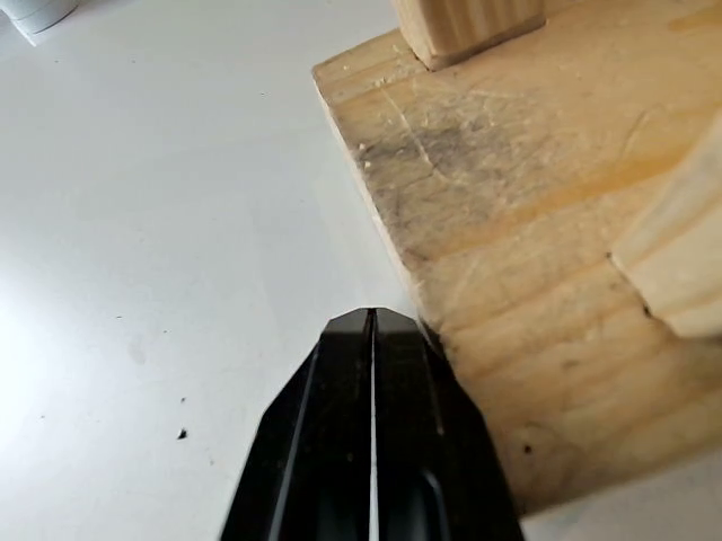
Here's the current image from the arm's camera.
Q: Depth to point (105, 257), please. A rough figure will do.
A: 14 cm from the camera.
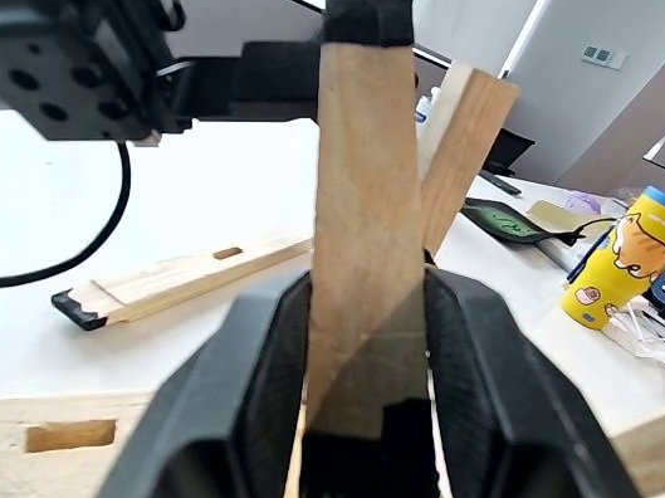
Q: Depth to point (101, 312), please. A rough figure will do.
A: 26 cm from the camera.
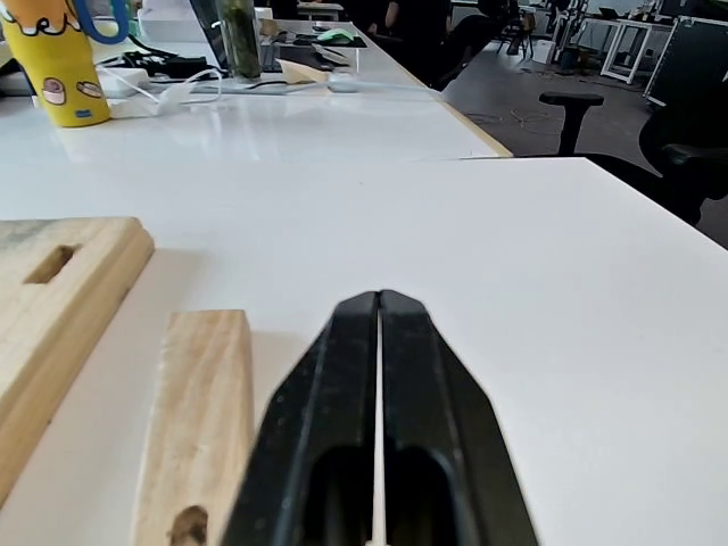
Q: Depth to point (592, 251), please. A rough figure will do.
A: 26 cm from the camera.
